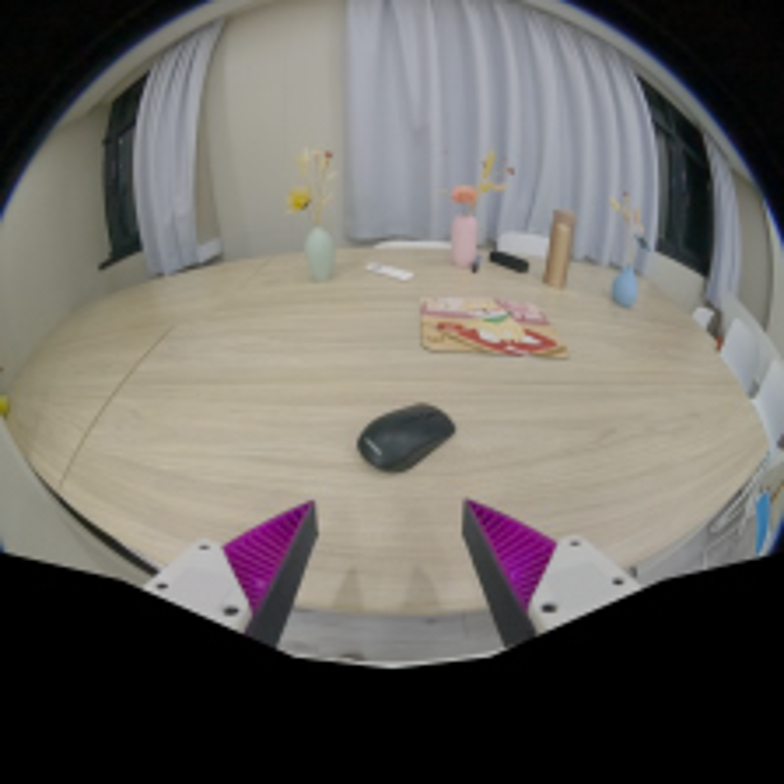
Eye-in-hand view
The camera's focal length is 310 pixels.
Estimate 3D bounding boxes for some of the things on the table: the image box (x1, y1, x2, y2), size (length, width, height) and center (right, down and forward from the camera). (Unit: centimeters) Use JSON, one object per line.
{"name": "black computer mouse", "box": [357, 402, 455, 472], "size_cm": [9.7, 5.4, 2.8], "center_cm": [1.6, 4.8, 31.5]}

